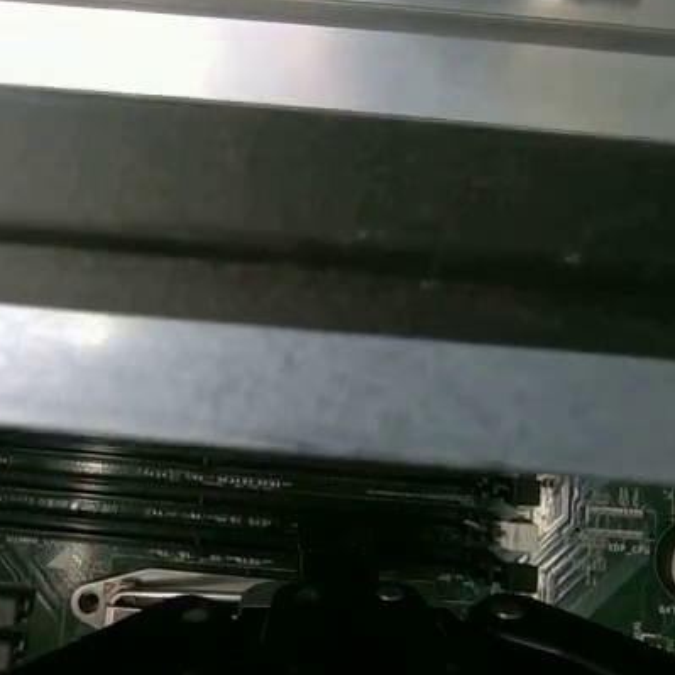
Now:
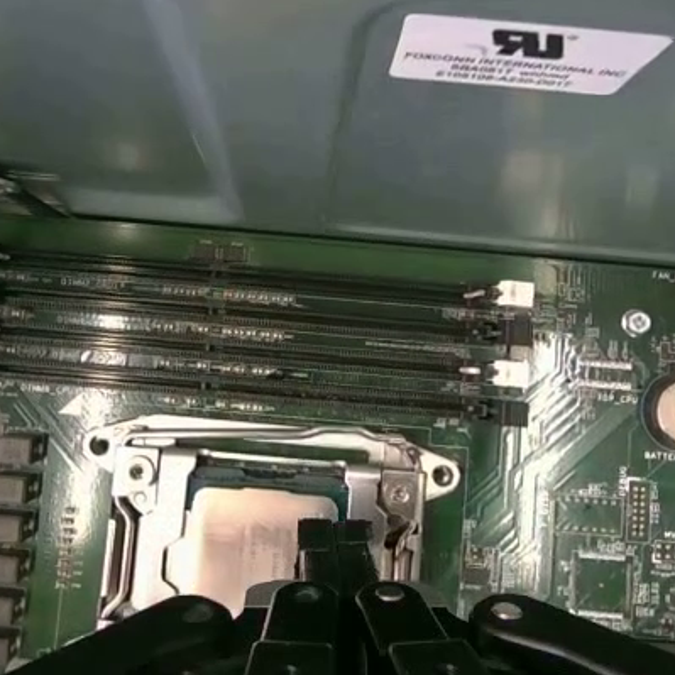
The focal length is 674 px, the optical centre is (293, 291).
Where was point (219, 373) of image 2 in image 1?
[214, 524]
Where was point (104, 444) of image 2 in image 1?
[93, 600]
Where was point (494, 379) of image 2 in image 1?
[502, 541]
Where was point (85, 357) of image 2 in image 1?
[74, 507]
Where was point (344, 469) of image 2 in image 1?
hidden
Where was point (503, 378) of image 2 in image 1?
[511, 540]
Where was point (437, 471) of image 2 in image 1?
hidden
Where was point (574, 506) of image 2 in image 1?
hidden
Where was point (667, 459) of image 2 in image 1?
out of view
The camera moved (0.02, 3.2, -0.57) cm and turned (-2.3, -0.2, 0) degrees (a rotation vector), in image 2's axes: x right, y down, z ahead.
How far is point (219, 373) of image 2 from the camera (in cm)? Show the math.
Same point in image 1: (214, 524)
Lens distortion: small
Corrected for the turn = (214, 524) rotated by (2.3, 0.2, 0) degrees = (217, 494)
Parallax in y = 494 - 373 = 121 px
Pixels from centre = 494 - 291 = 203 px
Depth = (focal length * move down - pixels from centre * move ahead) / parallax = (674 * 3.2 - 203 * (-0.57)) / 121 = (2156.8 - (-115.71)) / 121 = 2272.51 / 121 = 18.8 cm
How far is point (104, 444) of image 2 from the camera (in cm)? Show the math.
Same point in image 1: (93, 600)
Lens distortion: small
Corrected for the turn = (93, 600) rotated by (2.3, 0.2, 0) degrees = (99, 568)
Parallax in y = 568 - 444 = 124 px
Pixels from centre = 568 - 291 = 277 px
Depth = (focal length * move down - pixels from centre * move ahead) / parallax = (674 * 3.2 - 277 * (-0.57)) / 124 = (2156.8 - (-157.89)) / 124 = 2314.69 / 124 = 18.7 cm
